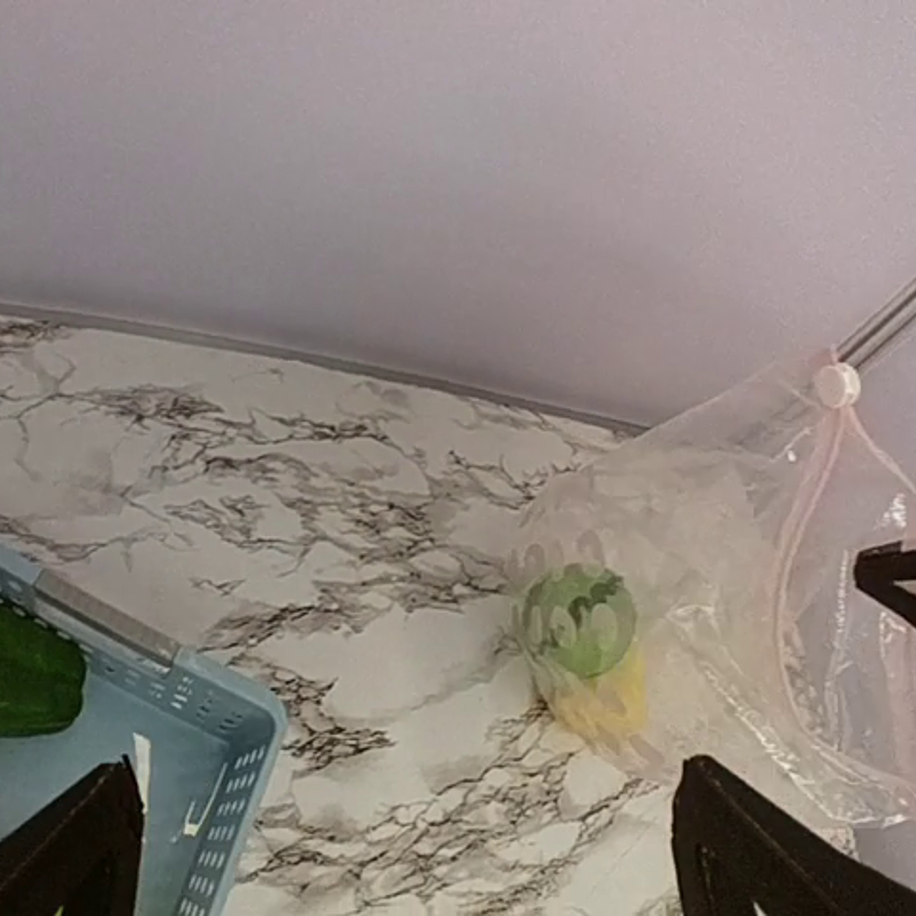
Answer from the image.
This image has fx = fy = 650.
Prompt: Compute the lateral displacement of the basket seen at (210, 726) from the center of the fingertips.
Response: 11 centimeters left to line up with the basket seen at (210, 726).

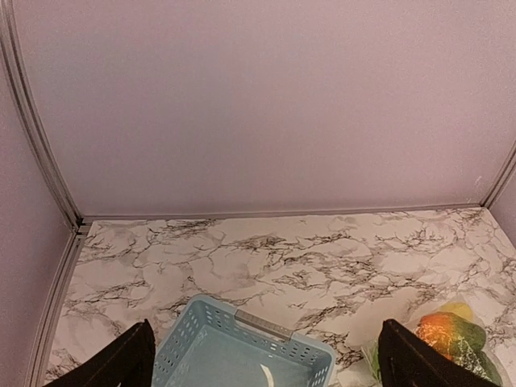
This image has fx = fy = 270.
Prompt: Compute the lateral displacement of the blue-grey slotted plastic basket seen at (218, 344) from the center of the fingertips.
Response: 7 centimeters left to line up with the blue-grey slotted plastic basket seen at (218, 344).

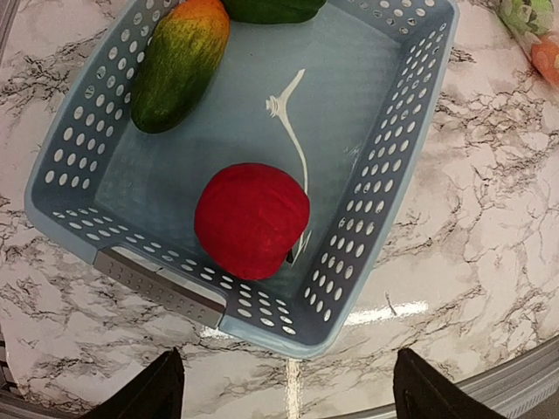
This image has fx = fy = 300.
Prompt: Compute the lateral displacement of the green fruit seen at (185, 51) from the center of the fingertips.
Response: 7 centimeters left to line up with the green fruit seen at (185, 51).

